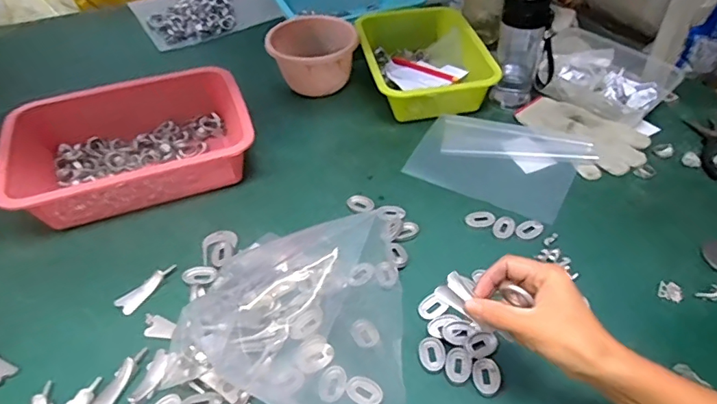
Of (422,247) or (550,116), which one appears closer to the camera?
(422,247)

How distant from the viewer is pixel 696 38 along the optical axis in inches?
80.71

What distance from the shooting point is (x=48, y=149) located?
0.751 m

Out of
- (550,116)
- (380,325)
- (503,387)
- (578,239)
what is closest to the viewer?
(503,387)

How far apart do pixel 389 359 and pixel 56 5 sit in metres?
1.823

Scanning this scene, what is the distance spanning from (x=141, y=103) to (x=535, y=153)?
607 millimetres

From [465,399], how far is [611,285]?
0.743ft

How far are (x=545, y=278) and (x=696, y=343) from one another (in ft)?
0.867

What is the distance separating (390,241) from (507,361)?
8.06 inches

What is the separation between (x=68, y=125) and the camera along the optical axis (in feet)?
2.508

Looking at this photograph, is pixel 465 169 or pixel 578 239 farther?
pixel 465 169

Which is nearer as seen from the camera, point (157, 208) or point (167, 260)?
point (167, 260)

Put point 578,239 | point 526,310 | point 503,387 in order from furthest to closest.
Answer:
point 578,239
point 503,387
point 526,310

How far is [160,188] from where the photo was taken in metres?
0.701

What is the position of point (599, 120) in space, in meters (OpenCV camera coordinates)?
(0.379, -0.128, 0.754)

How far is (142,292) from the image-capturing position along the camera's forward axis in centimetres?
58.2

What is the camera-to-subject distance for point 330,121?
32.34 inches

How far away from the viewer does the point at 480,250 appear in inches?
23.46

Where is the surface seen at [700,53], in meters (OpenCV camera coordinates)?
(1.484, -0.645, 2.060)

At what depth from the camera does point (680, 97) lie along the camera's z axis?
824mm

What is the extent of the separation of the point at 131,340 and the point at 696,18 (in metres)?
0.898

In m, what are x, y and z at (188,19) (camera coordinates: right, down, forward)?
(-0.341, -0.369, 1.057)

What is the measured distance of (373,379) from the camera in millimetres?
480
